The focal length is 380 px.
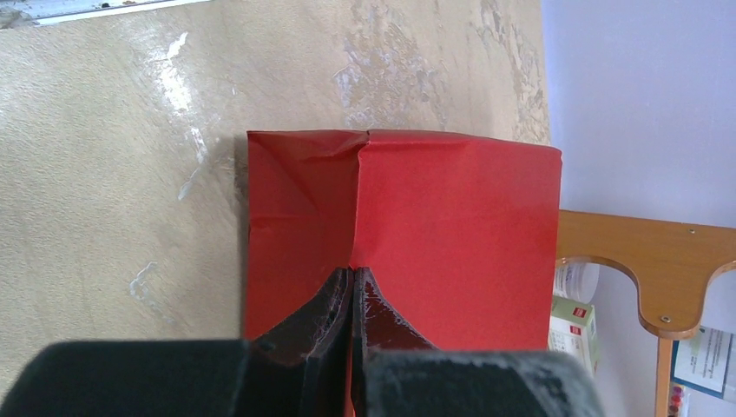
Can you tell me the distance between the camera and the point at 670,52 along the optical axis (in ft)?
1.274

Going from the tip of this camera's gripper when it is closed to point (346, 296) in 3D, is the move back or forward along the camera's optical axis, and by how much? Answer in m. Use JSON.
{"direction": "back", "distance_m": 0.040}

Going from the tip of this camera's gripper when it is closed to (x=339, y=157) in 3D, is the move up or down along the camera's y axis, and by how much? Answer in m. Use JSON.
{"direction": "up", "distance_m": 0.046}

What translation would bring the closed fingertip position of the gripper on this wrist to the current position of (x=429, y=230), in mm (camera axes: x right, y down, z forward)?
(34, -15, 33)

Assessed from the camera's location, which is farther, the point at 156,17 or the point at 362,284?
the point at 156,17

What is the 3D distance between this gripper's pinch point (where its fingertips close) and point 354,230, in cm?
1.7

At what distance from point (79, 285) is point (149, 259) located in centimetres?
2.7

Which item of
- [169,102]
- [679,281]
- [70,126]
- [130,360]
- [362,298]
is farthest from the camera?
[679,281]

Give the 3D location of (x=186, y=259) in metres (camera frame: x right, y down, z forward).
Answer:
(-0.092, 0.023, 0.183)

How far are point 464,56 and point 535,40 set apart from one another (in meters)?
0.157

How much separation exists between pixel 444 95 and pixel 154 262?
0.816 ft

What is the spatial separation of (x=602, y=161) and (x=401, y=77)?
34.2cm

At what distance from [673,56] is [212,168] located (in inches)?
18.36

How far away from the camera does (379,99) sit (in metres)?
0.263

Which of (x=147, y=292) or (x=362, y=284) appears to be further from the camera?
(x=147, y=292)

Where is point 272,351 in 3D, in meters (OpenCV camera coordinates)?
(-0.019, 0.026, 0.069)

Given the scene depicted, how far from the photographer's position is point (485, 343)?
229 mm

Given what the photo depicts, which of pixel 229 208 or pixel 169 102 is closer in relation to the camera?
pixel 169 102

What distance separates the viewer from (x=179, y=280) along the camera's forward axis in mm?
182

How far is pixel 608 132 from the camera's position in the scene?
45.9cm

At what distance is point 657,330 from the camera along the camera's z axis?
31.0cm

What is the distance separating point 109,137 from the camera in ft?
0.510

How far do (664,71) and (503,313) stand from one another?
1.158 ft

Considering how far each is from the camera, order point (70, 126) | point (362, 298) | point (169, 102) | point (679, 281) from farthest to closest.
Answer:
point (679, 281), point (169, 102), point (70, 126), point (362, 298)

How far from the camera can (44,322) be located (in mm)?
147

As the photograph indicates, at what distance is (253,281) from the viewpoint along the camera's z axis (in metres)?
0.196

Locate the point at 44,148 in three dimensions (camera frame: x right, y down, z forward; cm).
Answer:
(-12.6, -2.4, 14.2)
